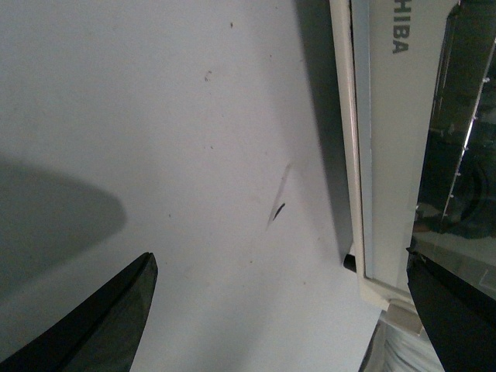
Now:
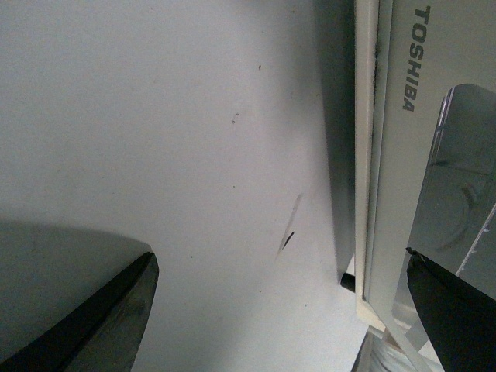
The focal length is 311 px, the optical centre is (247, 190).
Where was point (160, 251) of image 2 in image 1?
[135, 205]
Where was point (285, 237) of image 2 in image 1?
[275, 208]
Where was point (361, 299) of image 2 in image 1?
[363, 279]
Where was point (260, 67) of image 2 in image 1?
[231, 25]
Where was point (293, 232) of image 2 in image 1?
[284, 204]
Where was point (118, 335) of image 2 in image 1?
on the gripper
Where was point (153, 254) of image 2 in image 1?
on the gripper
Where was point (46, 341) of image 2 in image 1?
on the gripper
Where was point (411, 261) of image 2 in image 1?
on the gripper
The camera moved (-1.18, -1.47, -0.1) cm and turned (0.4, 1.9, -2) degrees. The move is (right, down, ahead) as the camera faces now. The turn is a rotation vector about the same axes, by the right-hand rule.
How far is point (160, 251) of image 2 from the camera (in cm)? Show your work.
Match in image 1: (135, 205)
Lens distortion: small
Without the rotation = (135, 205) rotated by (-0.4, -1.9, 2) degrees = (123, 203)
Shift in y = 203 − 251 = -48 px
Pixels from centre = 203 − 190 = 13 px
Depth = (focal length × move down − pixels from centre × move ahead) ÷ shift = (311 × (-1.47) − 13 × (-0.1)) ÷ (-48) = (-457.17 − (-1.3)) ÷ (-48) = -455.87 ÷ (-48) = 9.5 cm
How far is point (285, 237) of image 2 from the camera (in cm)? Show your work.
Match in image 1: (275, 208)
Lens distortion: small
Without the rotation = (275, 208) rotated by (-0.4, -1.9, 2) degrees = (264, 211)
Shift in y = 211 − 237 = -26 px
Pixels from centre = 211 − 190 = 21 px
Depth = (focal length × move down − pixels from centre × move ahead) ÷ shift = (311 × (-1.47) − 21 × (-0.1)) ÷ (-26) = (-457.17 − (-2.1)) ÷ (-26) = -455.07 ÷ (-26) = 17.5 cm
